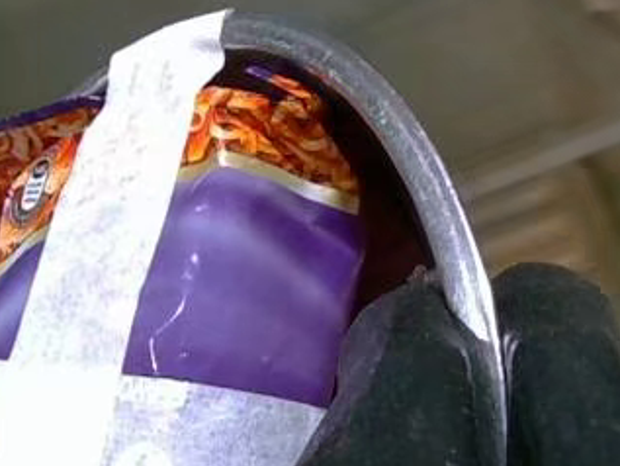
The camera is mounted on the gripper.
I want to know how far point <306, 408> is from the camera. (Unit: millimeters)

about 112 millimeters

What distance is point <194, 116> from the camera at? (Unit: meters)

about 0.13 meters

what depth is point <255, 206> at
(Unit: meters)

about 0.12 meters

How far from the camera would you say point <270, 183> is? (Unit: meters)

about 0.12 meters

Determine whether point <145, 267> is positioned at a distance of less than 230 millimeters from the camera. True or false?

true

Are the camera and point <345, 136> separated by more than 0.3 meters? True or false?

false

